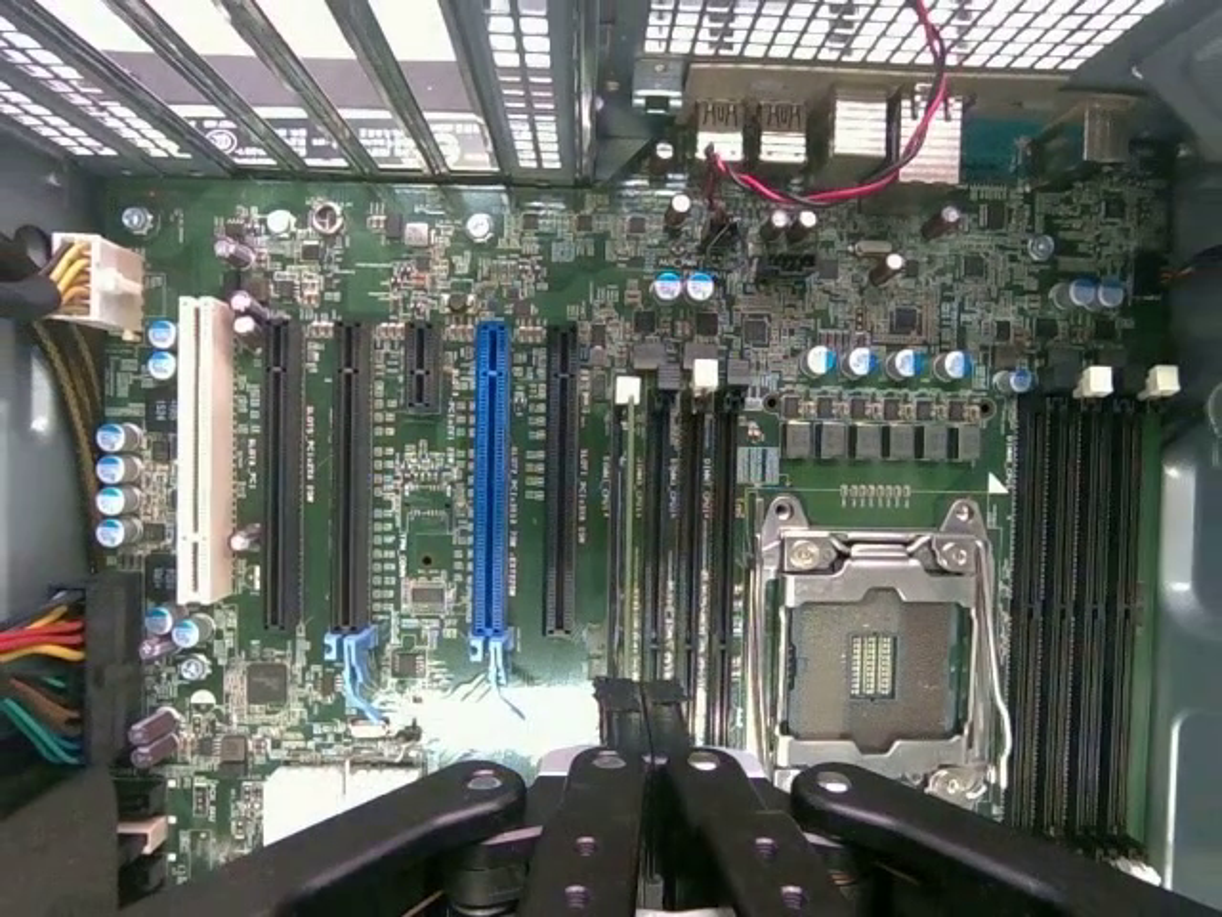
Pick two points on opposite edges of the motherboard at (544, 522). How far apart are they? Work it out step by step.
Actual size ≈ 27.0 cm
Opposite edges: (118, 531), (1019, 513)
Apparent size = √((1019 − 118)² + (531 − 513)²) = 901 px
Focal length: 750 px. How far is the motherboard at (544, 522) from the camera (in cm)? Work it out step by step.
Distance from the camera = focal length × actual size / apparent size = 750 × 27.0 / 901 = 22.5 cm
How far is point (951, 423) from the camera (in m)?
0.231
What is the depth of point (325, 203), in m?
0.221
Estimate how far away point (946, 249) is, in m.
0.230
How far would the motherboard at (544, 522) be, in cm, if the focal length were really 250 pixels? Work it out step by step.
Distance from the camera = focal length × actual size / apparent size = 250 × 27.0 / 901 = 7.5 cm
